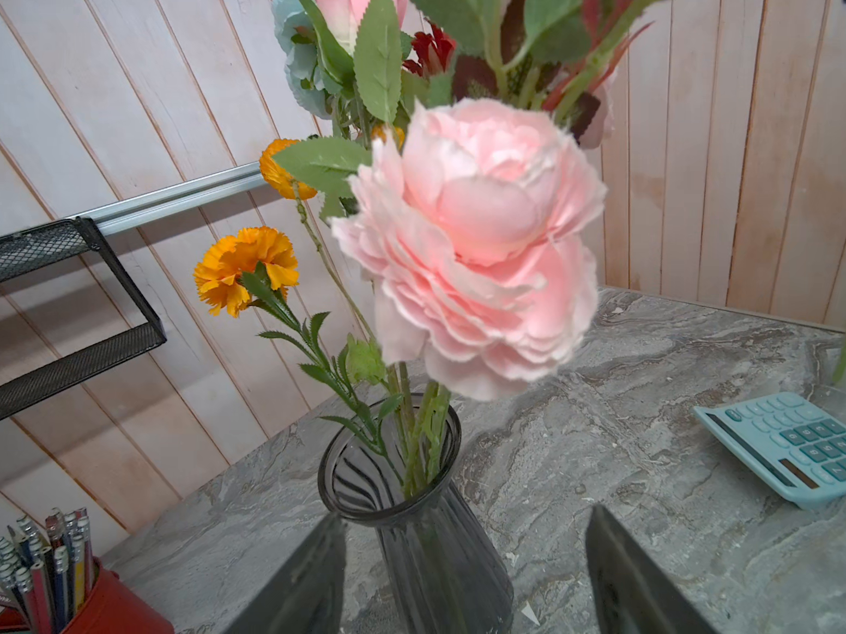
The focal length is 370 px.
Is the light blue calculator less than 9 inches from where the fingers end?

No.

